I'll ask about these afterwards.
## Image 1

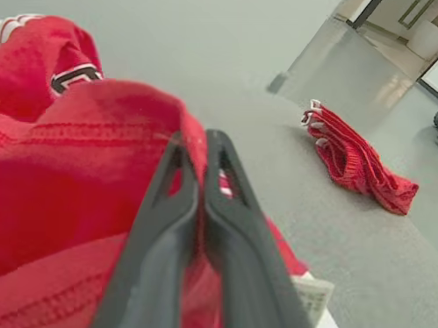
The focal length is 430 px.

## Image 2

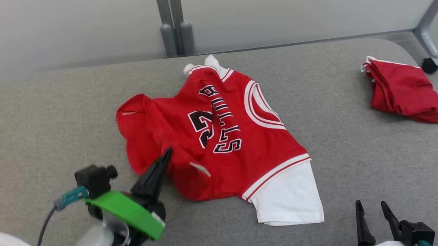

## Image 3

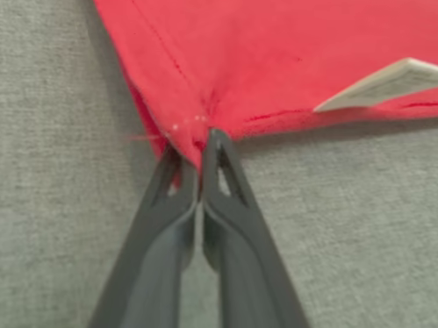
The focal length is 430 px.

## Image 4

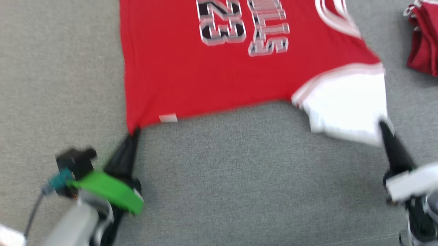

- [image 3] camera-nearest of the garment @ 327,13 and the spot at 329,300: The spot at 329,300.
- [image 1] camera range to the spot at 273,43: 3.7 ft.
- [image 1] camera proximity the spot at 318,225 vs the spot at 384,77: The spot at 318,225.
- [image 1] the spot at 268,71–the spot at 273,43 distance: 0.3 ft.
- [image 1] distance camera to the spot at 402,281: 1.6 ft.
